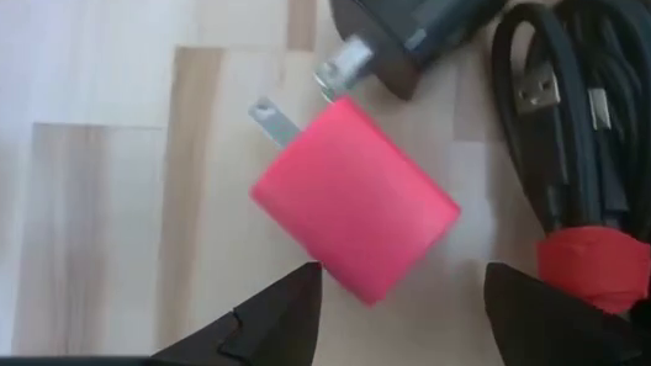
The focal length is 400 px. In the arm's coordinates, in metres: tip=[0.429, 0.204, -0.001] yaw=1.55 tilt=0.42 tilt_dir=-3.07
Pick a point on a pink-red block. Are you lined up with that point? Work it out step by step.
Pink-red block: at (355, 218)
Going straight down, the gripper lands at: (405, 276)
Offset right in the picture ~ -0.012 m
Offset up in the picture ~ 0.016 m
Picture right, in the arm's axes = (cos(yaw), sin(yaw)) = (cos(1.55), sin(1.55)) = (0.021, 1.000)
Picture up, in the arm's axes = (-sin(yaw), cos(yaw)) = (-1.000, 0.021)
Move = offset right * picture right + offset up * picture up = -0.012 * (0.021, 1.000) + 0.016 * (-1.000, 0.021) = (-0.016, -0.012) m
Target = tip + move = (0.429, 0.204) + (-0.016, -0.012) = (0.413, 0.192) m
Distance to move = sqrt((-0.016)**2 + (-0.012)**2) = 0.02000 m
Lined up (within 0.02 m)? 0.02000 >= 0.02, so no
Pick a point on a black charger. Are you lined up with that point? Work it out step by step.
Black charger: at (417, 20)
Going straight down, the gripper lands at: (405, 276)
Offset right in the picture ~ 0.002 m
Offset up in the picture ~ 0.061 m
Picture right, in the arm's axes = (cos(yaw), sin(yaw)) = (cos(1.55), sin(1.55)) = (0.021, 1.000)
Picture up, in the arm's axes = (-sin(yaw), cos(yaw)) = (-1.000, 0.021)
Move = offset right * picture right + offset up * picture up = 0.002 * (0.021, 1.000) + 0.061 * (-1.000, 0.021) = (-0.061, 0.003) m
Target = tip + move = (0.429, 0.204) + (-0.061, 0.003) = (0.368, 0.207) m
Distance to move = sqrt((-0.061)**2 + 0.003**2) = 0.061 m
Lined up (within 0.02 m)? 0.061 >= 0.02, so no
